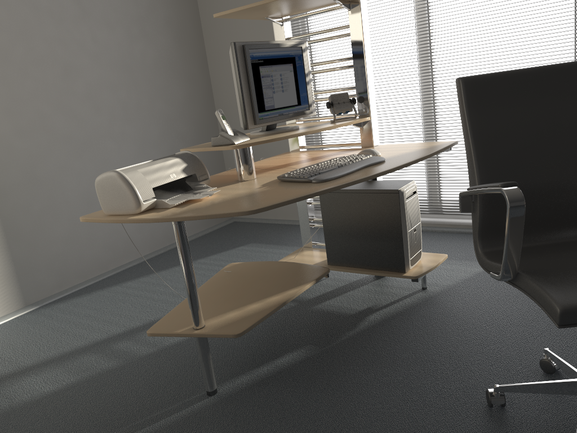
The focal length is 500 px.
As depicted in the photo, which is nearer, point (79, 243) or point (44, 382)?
point (44, 382)

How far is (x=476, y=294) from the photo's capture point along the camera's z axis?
7.97ft

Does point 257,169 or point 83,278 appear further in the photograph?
point 83,278

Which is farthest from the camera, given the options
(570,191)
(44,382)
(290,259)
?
(290,259)

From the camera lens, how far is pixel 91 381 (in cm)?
213

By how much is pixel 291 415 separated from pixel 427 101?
2.33 metres

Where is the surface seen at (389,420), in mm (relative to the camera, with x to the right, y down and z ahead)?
(329, 666, 1633)

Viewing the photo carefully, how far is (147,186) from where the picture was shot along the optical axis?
1775 mm

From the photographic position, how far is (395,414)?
1658 millimetres

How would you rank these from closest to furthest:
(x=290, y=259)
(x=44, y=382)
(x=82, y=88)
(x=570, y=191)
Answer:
(x=570, y=191) → (x=44, y=382) → (x=290, y=259) → (x=82, y=88)

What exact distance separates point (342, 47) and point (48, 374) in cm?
284

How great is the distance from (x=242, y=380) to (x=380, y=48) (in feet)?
7.95

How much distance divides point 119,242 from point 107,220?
1905 mm

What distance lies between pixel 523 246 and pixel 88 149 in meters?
2.78

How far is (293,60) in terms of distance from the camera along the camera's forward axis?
242cm

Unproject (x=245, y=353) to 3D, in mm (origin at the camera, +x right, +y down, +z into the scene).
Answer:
(-186, 597, 2183)

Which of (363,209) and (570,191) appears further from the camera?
(363,209)

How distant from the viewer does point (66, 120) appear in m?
3.21

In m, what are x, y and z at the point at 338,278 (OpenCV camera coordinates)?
(0.29, 0.36, 2.87)

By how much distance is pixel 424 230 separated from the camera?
3490 millimetres

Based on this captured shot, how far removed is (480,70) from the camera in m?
3.19

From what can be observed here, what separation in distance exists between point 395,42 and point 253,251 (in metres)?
1.73

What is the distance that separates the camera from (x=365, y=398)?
1.76m
